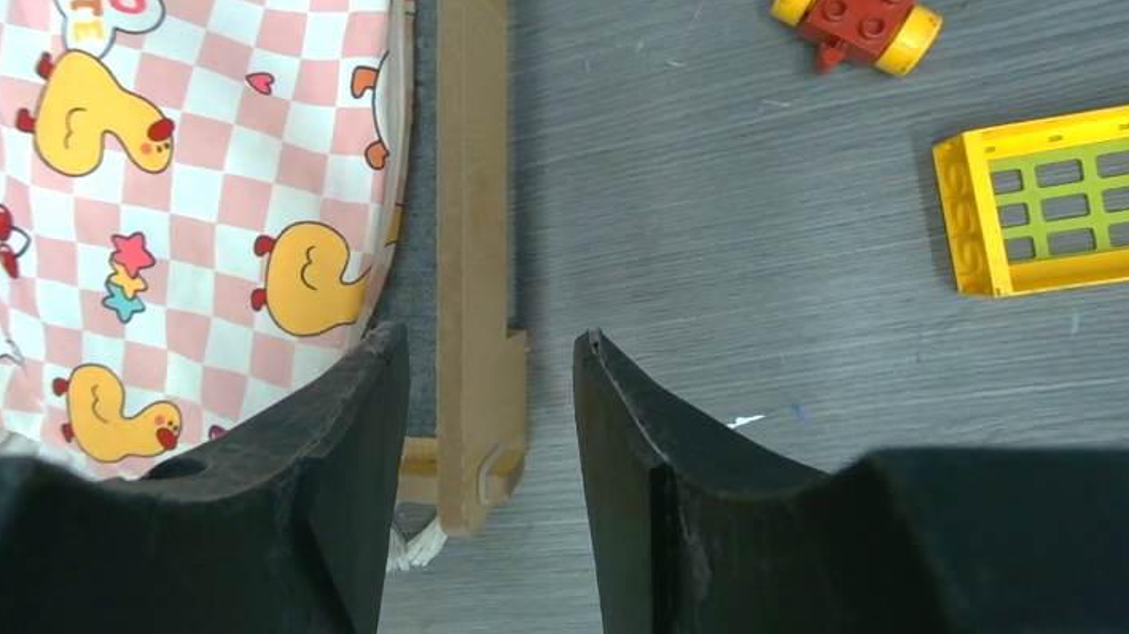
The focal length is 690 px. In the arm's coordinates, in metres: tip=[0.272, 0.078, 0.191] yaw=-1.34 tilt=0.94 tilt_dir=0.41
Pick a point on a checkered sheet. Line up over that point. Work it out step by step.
Checkered sheet: pixel (125, 35)
Where the gripper would land: (588, 312)
Gap right in the image ≈ -0.132 m
Gap up in the image ≈ 0.094 m
Image right, in the arm's axes = (cos(yaw), sin(yaw)) = (cos(-1.34), sin(-1.34)) = (0.229, -0.973)
Image up, in the arm's axes = (-sin(yaw), cos(yaw)) = (0.973, 0.229)
Move = gap right × image right + gap up × image up = -0.132 × (0.229, -0.973) + 0.094 × (0.973, 0.229) = (0.061, 0.150) m
Target = tip + move = (0.272, 0.078) + (0.061, 0.150) = (0.333, 0.228) m
Length of the move = √(0.061² + 0.150²) = 0.162 m
Already lined up (within 0.02 m)? 0.162 ≥ 0.02, so no
